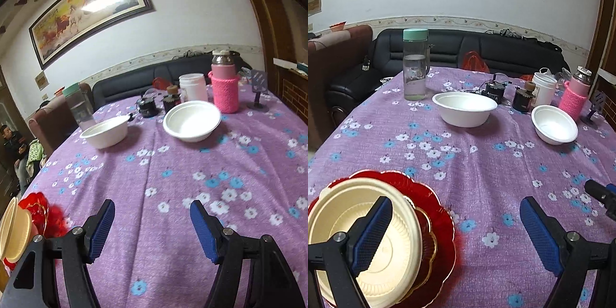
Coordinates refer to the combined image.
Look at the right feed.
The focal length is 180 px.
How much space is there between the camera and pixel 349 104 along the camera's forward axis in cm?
111.0

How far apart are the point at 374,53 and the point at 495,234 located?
1.716 m

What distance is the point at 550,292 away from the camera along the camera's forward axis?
0.176 metres

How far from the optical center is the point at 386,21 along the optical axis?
4.463 feet

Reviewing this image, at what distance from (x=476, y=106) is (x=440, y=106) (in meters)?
0.124

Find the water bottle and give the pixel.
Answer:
(414,64)

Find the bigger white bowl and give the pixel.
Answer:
[464,108]

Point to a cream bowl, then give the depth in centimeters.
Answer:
[392, 247], 17.6 centimeters

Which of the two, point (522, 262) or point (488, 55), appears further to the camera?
point (488, 55)

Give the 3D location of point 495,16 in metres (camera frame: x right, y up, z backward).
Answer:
(0.319, 1.275, -1.325)

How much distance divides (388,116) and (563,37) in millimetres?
1879

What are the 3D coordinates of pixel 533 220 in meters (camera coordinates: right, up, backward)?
(0.042, -0.039, -0.097)

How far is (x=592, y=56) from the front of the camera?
120.8cm

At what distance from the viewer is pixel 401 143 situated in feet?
1.186

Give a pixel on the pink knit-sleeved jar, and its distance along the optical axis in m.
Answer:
(574, 96), 0.453 m

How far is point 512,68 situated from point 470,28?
573mm

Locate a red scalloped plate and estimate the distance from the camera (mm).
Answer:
(440, 233), 205 mm

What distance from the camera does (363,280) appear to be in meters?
0.142

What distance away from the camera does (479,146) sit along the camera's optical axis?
1.253 ft

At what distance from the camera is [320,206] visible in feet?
0.523

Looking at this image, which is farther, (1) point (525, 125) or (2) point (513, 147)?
(1) point (525, 125)

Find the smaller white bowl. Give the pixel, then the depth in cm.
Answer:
[554, 123], 45.4 cm
